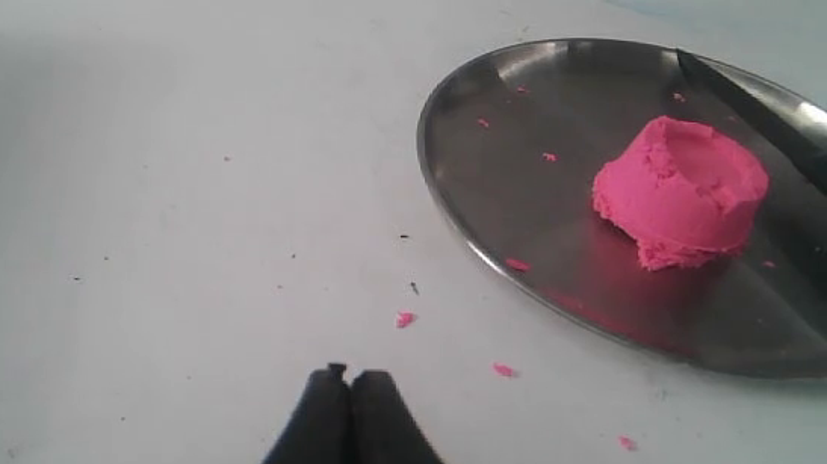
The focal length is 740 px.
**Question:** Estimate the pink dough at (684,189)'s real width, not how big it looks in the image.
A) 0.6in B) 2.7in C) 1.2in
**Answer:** B

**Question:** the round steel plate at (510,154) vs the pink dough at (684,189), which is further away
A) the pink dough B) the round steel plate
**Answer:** B

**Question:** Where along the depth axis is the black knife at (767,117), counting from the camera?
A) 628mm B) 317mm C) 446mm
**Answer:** C

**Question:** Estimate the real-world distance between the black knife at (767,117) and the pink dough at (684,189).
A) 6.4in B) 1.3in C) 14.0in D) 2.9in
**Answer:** A

